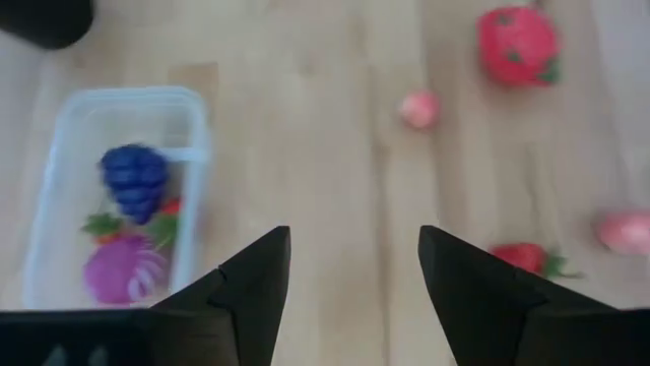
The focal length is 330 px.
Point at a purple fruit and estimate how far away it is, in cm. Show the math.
Pixel: (125, 270)
Opposite edges: (114, 242), (137, 300)
Size in the image = sqrt((137 - 114)^2 + (300 - 242)^2) = 62 px
True size ≈ 4.7 cm
Distance = focal length * true size / size in the image = 330 * 4.7 / 62 = 25.0 cm
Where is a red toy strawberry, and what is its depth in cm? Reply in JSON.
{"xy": [518, 37], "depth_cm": 23.1}
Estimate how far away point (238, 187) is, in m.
0.28
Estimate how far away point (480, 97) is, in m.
0.27
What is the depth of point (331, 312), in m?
0.25
